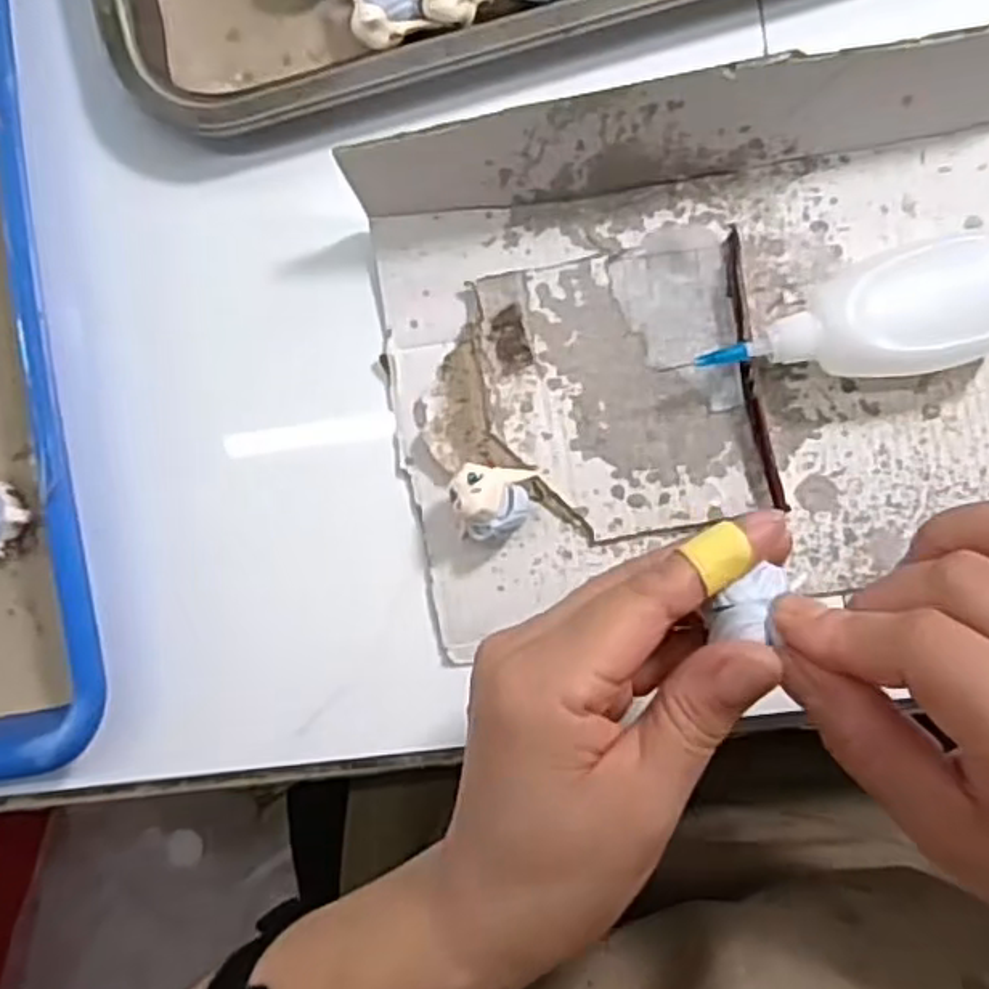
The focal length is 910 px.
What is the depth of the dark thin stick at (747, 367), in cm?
31.5
